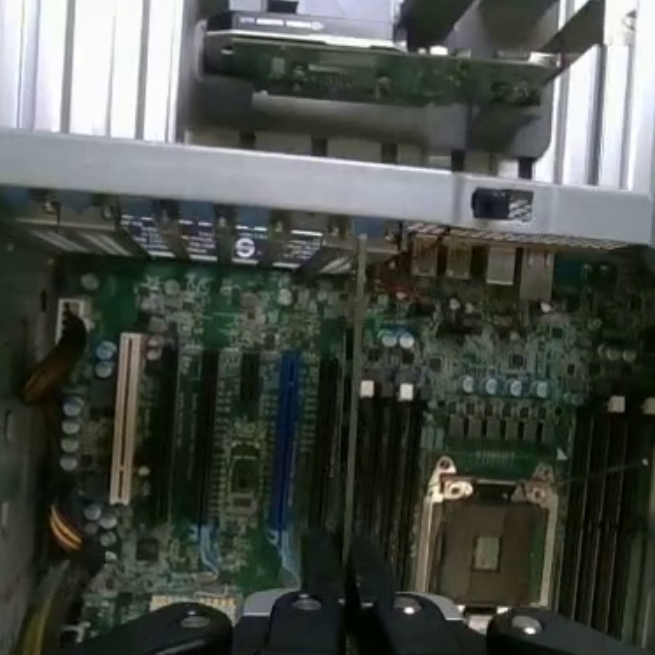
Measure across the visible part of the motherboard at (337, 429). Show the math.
Real size ≈ 27.8 cm
Edge pixels: (56, 447), (574, 414)
Apparent size = √((574 - 56)² + (447 - 414)²) = 519 px
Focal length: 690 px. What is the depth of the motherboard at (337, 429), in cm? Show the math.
Distance from the camera = focal length × real size / apparent size = 690 × 27.8 / 519 = 37.0 cm
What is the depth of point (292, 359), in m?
0.36
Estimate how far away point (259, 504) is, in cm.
36.8
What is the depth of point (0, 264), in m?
0.27
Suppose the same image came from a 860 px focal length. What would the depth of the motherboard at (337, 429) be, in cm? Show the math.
Distance from the camera = focal length × real size / apparent size = 860 × 27.8 / 519 = 46.1 cm
